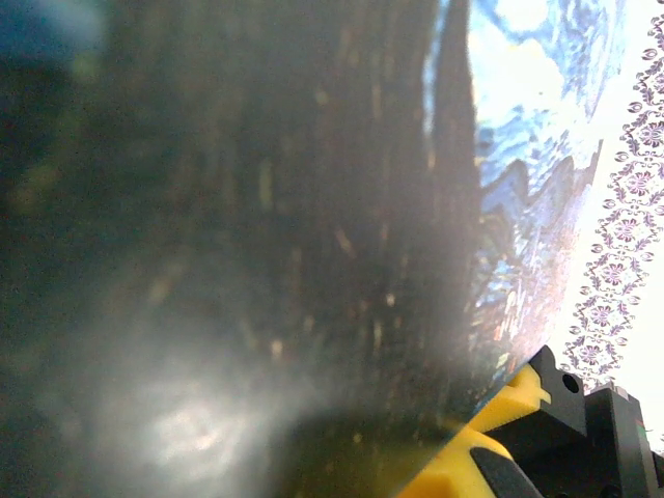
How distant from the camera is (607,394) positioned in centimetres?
12.9

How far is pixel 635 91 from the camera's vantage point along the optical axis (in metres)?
0.492

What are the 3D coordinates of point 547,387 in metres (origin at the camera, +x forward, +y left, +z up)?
(0.118, -0.065, -0.039)

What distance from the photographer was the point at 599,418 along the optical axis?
0.391 feet

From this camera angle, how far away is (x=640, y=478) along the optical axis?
0.358 feet

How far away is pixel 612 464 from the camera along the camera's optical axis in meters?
0.107

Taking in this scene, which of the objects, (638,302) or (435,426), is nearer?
(435,426)

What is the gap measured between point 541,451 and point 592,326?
53.1 centimetres

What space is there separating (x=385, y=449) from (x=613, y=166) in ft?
1.975

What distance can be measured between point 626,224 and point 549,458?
517 mm

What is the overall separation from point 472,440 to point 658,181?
0.591 m

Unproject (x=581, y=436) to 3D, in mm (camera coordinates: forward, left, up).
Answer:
(114, -72, -52)

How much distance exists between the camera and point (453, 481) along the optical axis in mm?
56

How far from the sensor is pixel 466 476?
0.184ft

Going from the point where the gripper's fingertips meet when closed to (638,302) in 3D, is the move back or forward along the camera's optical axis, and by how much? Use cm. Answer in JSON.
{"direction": "forward", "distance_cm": 43.4}

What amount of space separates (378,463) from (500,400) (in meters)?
0.076

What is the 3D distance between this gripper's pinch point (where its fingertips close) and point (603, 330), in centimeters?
59.8

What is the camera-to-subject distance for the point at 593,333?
1.829 feet

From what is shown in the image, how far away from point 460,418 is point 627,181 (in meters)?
0.582

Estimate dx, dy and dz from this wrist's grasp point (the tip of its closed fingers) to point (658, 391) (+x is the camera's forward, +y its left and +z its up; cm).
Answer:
(44.1, -44.1, -15.0)

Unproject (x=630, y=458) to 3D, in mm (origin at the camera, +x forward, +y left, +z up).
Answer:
(111, -84, -57)

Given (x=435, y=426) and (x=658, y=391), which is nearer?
(x=435, y=426)

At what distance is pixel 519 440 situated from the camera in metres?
0.122
